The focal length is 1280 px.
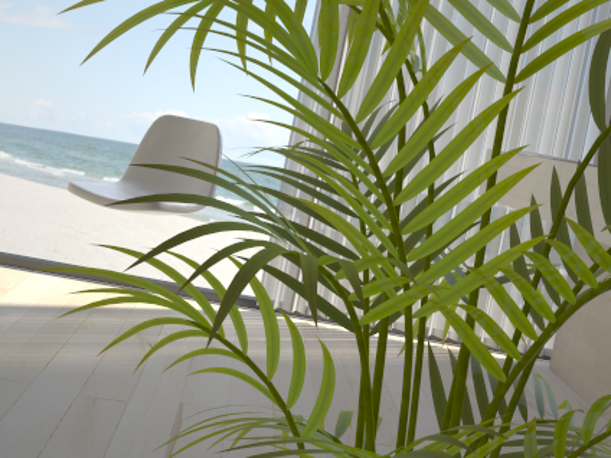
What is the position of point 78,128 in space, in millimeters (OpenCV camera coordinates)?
(-2591, -1162, 14983)

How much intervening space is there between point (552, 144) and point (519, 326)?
3.80 metres

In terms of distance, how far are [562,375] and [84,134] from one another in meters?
11.1

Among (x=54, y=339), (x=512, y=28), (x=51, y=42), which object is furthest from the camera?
(x=51, y=42)

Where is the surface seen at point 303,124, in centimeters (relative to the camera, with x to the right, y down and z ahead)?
(-1, -39, 477)

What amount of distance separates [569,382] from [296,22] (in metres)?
3.72

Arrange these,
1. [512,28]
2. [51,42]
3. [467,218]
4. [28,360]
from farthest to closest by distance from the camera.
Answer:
1. [51,42]
2. [512,28]
3. [28,360]
4. [467,218]

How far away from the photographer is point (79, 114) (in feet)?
49.1

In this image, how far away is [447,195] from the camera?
3.50ft

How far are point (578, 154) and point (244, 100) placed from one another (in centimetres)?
1050

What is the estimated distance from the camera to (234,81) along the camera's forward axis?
49.4ft

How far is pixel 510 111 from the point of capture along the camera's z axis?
4818 millimetres

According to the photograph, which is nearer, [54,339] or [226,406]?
[226,406]

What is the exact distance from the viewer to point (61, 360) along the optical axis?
348 cm

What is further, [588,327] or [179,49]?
[179,49]

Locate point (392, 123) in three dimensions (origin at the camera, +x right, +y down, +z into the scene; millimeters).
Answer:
(71, -86, 1032)

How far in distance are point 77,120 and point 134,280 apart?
46.3 feet

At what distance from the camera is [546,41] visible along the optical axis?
15.7ft

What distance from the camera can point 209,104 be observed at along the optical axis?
15.1m

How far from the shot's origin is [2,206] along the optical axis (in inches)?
588

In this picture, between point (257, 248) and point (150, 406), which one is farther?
point (257, 248)

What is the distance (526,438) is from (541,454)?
145 mm

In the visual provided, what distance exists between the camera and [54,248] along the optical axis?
49.5 feet
